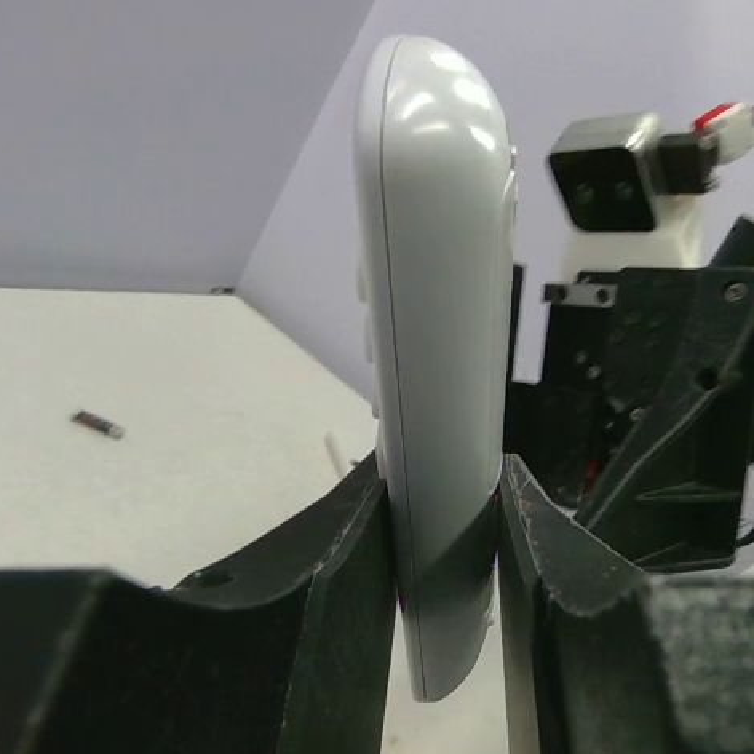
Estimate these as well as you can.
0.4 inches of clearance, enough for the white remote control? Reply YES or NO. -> NO
